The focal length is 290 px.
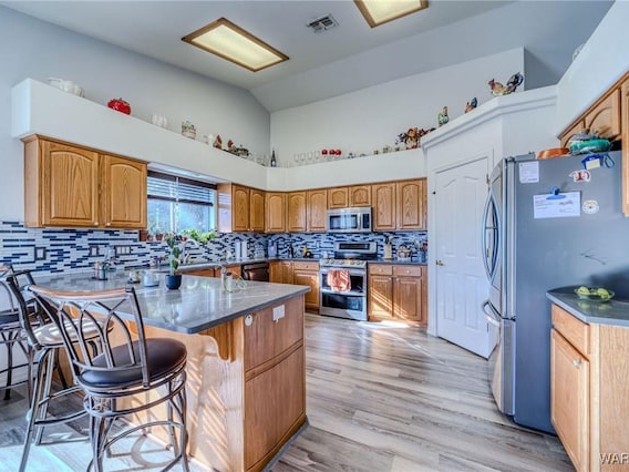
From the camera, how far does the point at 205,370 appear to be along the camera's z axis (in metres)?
1.57

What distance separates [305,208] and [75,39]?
12.0 ft

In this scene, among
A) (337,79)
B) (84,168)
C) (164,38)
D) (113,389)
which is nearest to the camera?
(113,389)

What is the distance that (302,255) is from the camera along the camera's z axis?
5.48m

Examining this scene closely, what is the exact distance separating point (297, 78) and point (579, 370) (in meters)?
5.06

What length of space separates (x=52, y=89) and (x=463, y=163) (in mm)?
4164

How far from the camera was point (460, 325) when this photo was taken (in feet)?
11.1

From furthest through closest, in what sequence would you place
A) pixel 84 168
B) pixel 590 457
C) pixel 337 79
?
pixel 337 79 > pixel 84 168 > pixel 590 457

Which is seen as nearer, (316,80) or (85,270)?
(85,270)

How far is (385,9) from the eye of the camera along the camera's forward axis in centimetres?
324

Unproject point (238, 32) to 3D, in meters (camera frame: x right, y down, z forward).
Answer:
(-0.91, -2.42, 3.41)

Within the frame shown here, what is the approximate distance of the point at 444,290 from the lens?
363 cm

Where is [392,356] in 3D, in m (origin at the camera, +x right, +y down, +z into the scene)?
(0.84, 1.30, 3.14)

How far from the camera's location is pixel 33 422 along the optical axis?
1.50 metres

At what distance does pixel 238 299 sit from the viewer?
164 centimetres

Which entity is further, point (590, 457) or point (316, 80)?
point (316, 80)

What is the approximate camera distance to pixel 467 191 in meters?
3.30

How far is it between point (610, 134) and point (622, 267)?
877 millimetres

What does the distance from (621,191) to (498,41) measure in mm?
3139

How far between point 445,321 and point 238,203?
3477mm

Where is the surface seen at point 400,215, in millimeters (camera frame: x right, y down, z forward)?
(1328, -320, 4537)

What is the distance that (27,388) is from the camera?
94.7 inches

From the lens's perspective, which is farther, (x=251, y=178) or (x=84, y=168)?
(x=251, y=178)
